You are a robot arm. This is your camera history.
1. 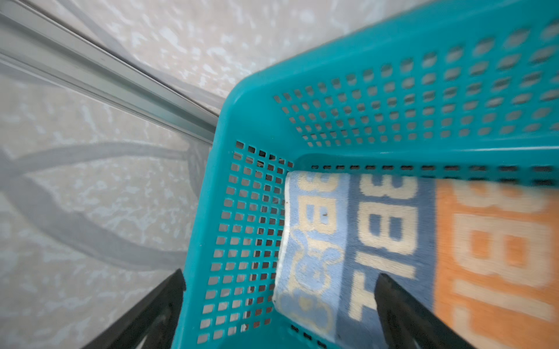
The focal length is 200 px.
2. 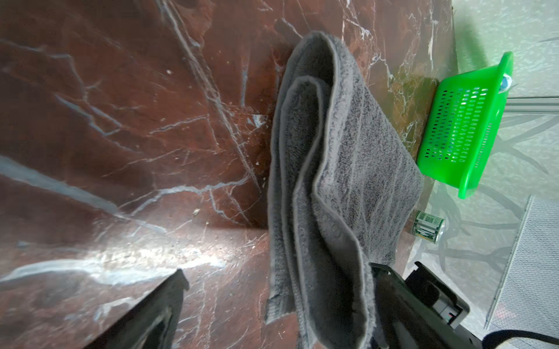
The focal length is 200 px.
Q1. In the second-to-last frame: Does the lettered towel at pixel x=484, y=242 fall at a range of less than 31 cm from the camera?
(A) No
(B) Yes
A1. (B) Yes

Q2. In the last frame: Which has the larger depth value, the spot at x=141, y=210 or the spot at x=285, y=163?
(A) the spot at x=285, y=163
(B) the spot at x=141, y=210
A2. (A) the spot at x=285, y=163

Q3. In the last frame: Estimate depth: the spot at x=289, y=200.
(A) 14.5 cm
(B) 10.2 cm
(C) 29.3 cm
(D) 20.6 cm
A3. (A) 14.5 cm

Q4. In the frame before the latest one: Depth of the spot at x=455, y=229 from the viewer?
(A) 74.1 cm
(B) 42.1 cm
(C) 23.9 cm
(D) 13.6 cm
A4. (D) 13.6 cm

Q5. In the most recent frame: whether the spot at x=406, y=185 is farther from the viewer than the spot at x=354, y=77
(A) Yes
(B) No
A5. (A) Yes

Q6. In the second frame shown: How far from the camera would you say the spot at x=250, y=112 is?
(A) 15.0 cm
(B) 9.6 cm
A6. (A) 15.0 cm

